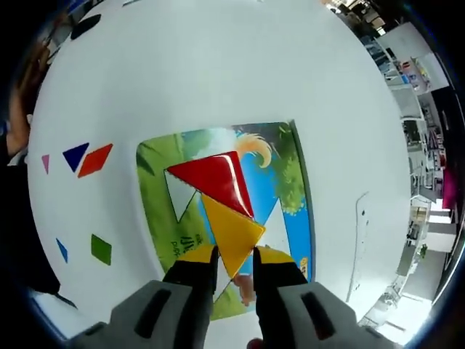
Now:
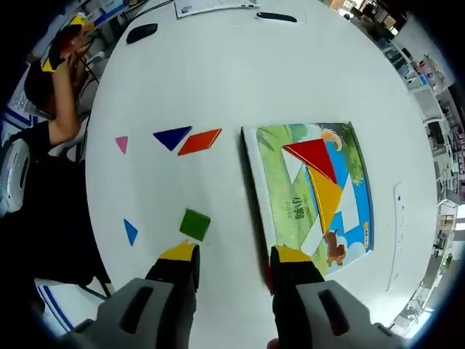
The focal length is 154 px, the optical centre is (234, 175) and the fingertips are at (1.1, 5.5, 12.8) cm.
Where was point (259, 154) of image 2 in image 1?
[137, 181]
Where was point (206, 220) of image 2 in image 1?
[108, 246]
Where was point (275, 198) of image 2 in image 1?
[158, 237]
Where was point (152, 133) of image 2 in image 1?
[62, 152]
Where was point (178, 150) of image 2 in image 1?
[78, 172]
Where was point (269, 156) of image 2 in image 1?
[149, 184]
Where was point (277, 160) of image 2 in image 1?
[159, 188]
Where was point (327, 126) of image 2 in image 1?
[249, 130]
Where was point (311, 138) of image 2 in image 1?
[215, 152]
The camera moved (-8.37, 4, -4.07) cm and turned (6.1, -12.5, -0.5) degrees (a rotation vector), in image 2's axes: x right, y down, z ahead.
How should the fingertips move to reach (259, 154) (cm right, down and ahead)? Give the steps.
Match in image 1: (137, 181)
Lens distortion: too large to triangulate
Depth by eye ≈ 16.5 cm
Right of the camera = (x − centre x) × depth ÷ focal length = (259 − 234) × 16.5 ÷ 154 = 2.7 cm
Down from the camera = (y − centre y) × depth ÷ focal length = (154 − 175) × 16.5 ÷ 154 = -2.2 cm
Offset = (right, down, depth) − fingertips = (2.7, -2.2, 16.5) − (1.1, 5.5, 12.8) = (1.6, -7.7, 3.7) cm
Is that point where the fingertips would close? no
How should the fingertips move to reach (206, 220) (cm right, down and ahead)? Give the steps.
Match in image 1: (108, 246)
Lens distortion: too large to triangulate
Depth by eye ≈ 17.6 cm
Right of the camera ≈ -3.4 cm
Down from the camera ≈ 5.3 cm
Offset = (right, down, depth) − fingertips = (-3.4, 5.3, 17.6) − (1.1, 5.5, 12.8) = (-4.5, -0.2, 4.8) cm
Is that point where the fingertips would close? no
